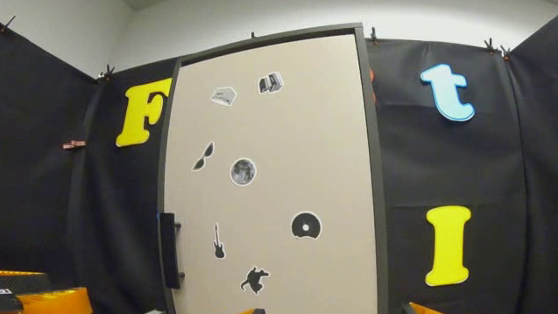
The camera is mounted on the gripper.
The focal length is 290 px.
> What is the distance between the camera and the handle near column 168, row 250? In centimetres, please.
43.2 cm
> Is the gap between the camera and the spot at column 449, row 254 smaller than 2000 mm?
yes
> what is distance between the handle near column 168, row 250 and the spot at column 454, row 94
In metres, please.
1.075 m
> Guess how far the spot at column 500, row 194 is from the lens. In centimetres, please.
77.3 cm
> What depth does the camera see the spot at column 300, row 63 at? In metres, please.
0.469 m
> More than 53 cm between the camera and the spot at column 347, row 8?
yes
